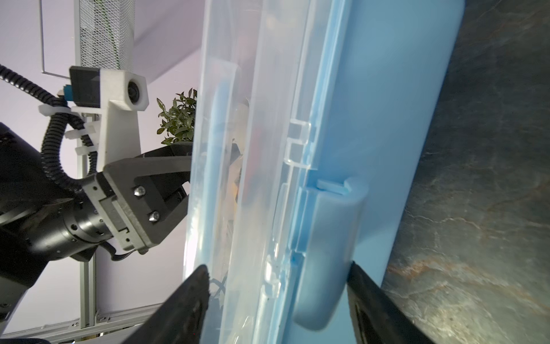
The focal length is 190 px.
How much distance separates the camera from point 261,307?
9.5 centimetres

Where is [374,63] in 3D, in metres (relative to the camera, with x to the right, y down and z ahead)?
(0.040, -0.039, 0.077)

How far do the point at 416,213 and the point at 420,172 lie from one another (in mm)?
29

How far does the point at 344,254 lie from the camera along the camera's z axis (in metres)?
0.079

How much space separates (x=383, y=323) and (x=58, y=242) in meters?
0.244

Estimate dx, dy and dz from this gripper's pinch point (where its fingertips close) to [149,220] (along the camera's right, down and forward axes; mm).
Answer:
(-88, -16, 38)

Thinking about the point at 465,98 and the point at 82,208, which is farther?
the point at 82,208

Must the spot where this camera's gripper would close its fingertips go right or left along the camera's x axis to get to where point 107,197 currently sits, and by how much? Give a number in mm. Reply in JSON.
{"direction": "left", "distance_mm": 112}

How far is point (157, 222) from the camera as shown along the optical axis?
13.8 centimetres

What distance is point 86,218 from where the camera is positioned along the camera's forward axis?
158 millimetres

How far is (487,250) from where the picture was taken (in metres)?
0.110

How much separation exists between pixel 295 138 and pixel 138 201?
11.6 centimetres

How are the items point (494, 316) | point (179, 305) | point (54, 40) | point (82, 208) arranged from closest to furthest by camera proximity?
point (179, 305) < point (494, 316) < point (82, 208) < point (54, 40)

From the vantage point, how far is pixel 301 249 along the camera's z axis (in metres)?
0.082

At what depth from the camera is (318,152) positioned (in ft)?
0.265

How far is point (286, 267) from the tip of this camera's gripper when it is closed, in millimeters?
14

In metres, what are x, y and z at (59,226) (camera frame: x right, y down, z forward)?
(-0.182, 0.046, 0.163)

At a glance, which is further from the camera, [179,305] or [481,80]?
[481,80]

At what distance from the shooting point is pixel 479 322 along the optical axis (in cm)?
11.2

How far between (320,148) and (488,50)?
0.125m

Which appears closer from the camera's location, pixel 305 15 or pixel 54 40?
pixel 305 15

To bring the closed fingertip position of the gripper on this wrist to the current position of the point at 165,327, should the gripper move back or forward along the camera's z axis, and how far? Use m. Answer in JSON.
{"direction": "back", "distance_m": 0.031}

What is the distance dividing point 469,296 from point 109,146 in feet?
0.878

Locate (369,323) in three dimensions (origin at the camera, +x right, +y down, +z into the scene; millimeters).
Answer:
(36, 56, 74)

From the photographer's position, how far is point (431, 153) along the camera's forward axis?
0.137 meters

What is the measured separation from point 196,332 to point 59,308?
2.620 ft

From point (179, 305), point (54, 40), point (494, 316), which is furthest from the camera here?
point (54, 40)
